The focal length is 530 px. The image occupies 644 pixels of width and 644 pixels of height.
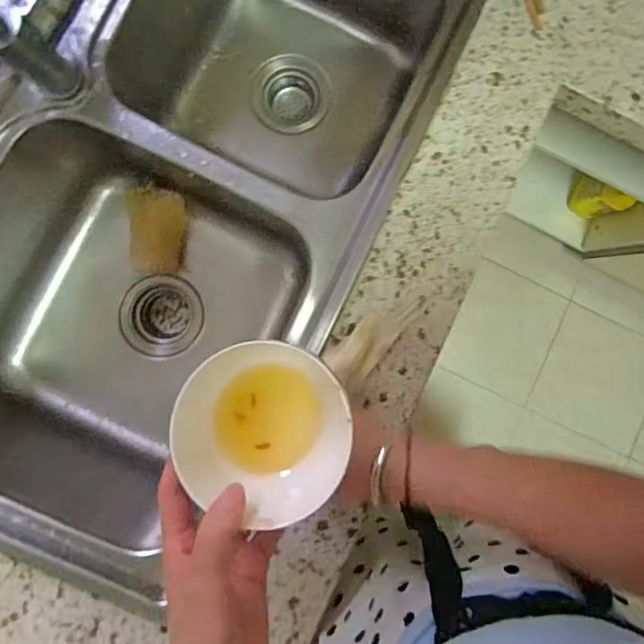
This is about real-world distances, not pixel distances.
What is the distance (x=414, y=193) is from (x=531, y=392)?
37.14 inches

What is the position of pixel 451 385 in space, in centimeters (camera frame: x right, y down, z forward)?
(31.6, 14.2, 127.6)

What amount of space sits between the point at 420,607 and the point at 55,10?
1.890 feet

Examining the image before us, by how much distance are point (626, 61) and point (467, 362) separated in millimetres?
917

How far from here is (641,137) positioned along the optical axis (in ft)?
1.750

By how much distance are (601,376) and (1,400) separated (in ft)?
4.132

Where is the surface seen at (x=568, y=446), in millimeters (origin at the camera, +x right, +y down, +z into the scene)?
(607, 293, 1303)

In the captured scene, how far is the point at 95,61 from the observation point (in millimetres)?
510

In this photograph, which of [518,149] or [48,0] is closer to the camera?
[48,0]

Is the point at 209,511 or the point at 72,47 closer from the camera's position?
the point at 209,511

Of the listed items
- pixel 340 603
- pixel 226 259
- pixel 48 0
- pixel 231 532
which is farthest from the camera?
pixel 226 259

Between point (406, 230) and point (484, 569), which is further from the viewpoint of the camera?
point (406, 230)

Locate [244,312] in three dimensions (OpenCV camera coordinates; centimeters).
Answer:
(-10.1, -1.8, 72.4)

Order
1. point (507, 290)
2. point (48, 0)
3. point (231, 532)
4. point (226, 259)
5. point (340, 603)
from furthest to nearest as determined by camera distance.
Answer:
point (507, 290) → point (226, 259) → point (340, 603) → point (48, 0) → point (231, 532)

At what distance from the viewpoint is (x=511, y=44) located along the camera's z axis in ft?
1.665

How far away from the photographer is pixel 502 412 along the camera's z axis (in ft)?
4.212

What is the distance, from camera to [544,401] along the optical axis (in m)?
1.304

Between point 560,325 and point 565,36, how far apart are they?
91.0cm

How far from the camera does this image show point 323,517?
1.762 feet

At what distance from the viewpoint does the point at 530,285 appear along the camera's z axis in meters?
1.270

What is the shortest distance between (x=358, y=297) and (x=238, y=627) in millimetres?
283

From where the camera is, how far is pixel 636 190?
869 mm

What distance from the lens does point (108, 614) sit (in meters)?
0.544
